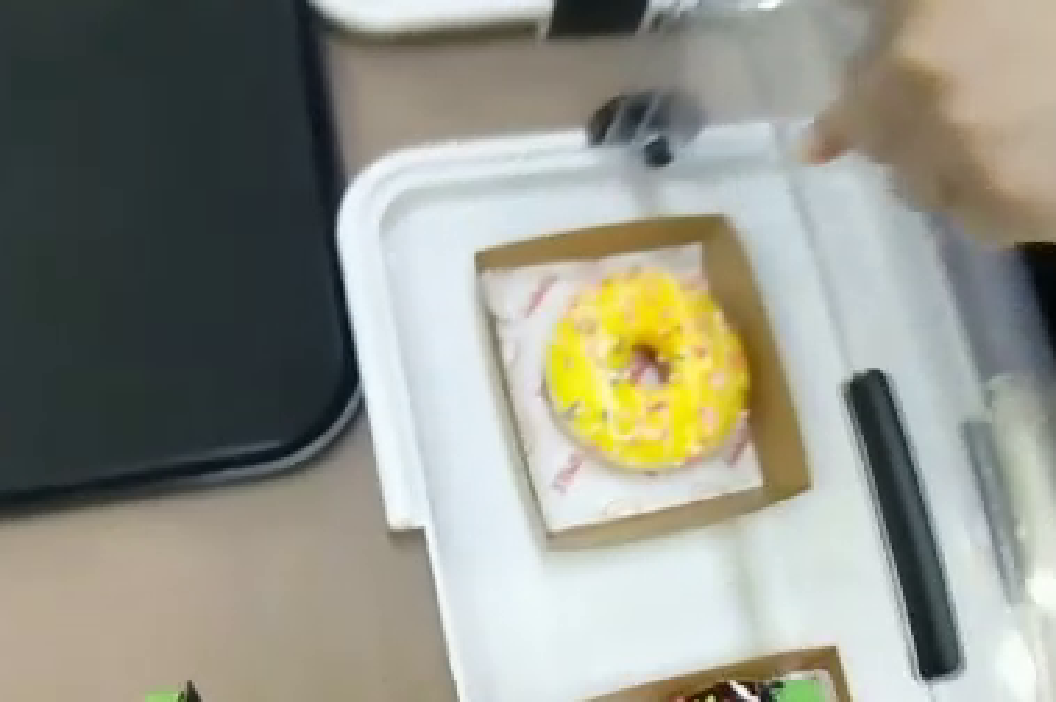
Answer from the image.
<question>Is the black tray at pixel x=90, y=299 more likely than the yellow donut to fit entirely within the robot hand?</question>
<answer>No</answer>
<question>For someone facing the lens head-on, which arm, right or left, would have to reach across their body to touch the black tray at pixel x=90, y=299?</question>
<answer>Left</answer>
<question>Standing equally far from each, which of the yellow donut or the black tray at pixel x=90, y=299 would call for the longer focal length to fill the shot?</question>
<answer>The yellow donut</answer>
